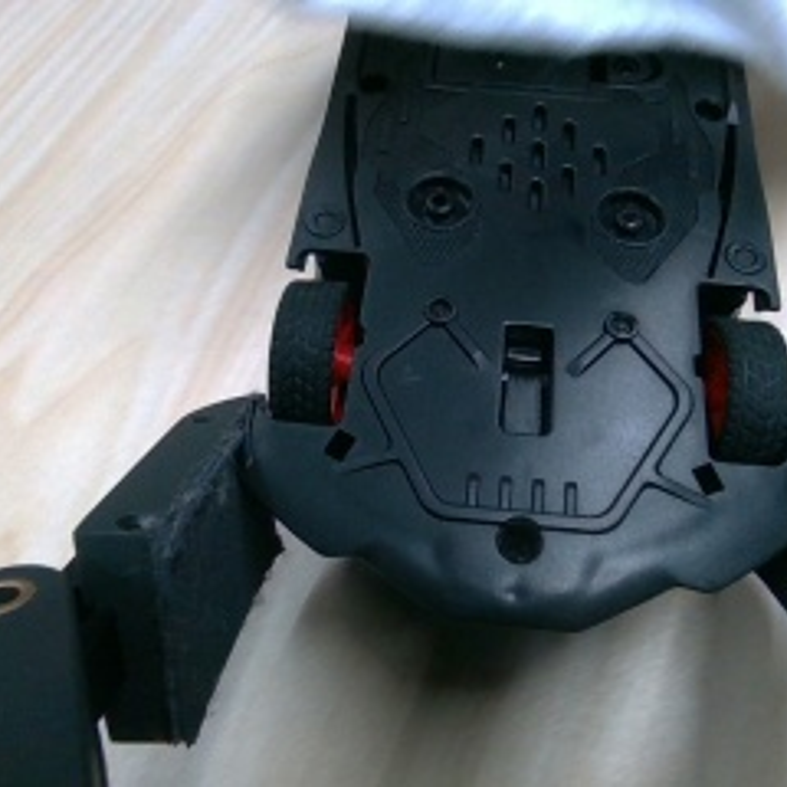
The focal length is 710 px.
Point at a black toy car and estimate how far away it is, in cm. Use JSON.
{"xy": [519, 444], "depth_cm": 7.7}
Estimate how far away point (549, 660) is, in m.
0.104
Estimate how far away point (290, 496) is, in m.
0.076
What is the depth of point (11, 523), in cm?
12.4
